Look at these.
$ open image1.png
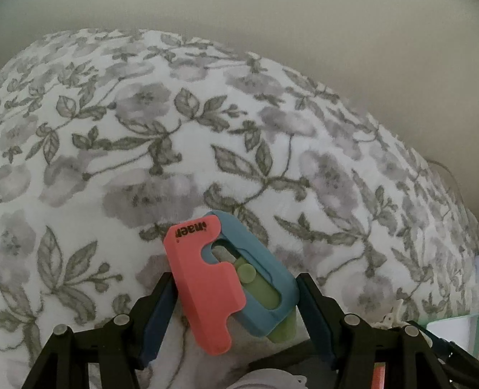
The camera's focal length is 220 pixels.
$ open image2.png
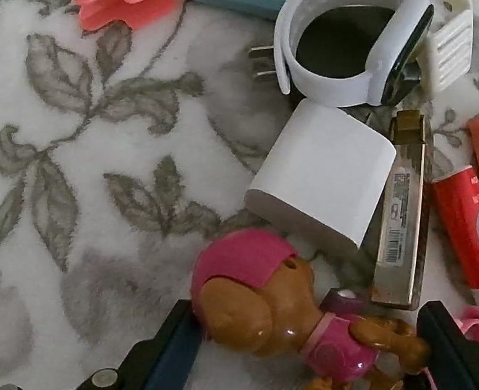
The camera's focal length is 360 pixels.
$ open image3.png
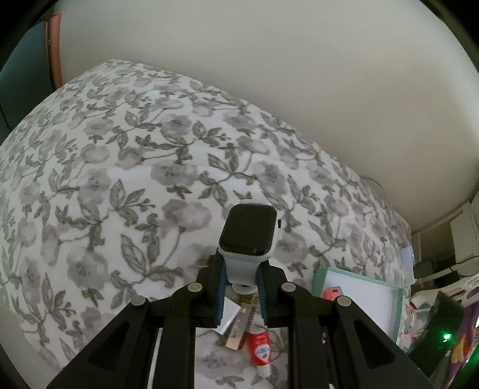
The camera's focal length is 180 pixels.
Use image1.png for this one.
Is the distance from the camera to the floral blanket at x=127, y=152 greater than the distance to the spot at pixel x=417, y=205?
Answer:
no
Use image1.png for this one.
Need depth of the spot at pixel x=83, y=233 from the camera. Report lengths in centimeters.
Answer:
13.1 cm
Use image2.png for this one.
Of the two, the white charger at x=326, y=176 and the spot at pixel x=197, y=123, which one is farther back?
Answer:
the spot at pixel x=197, y=123
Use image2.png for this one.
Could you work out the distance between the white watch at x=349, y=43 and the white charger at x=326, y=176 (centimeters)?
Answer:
5.9 cm
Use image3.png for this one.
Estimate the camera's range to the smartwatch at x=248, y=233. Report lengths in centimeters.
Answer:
10.6 cm
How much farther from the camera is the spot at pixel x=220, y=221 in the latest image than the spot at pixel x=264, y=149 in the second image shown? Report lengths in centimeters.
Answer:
11.5 cm
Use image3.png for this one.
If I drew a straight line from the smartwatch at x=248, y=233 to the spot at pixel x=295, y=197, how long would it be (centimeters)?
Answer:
24.0 cm
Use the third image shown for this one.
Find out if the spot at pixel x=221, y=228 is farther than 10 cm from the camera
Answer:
yes
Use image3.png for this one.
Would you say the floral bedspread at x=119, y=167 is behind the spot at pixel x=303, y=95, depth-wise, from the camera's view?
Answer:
no
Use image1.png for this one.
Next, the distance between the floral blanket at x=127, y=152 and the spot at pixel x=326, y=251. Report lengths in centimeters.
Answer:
18.8 cm
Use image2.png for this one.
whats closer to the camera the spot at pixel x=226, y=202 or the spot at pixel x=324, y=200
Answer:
the spot at pixel x=324, y=200
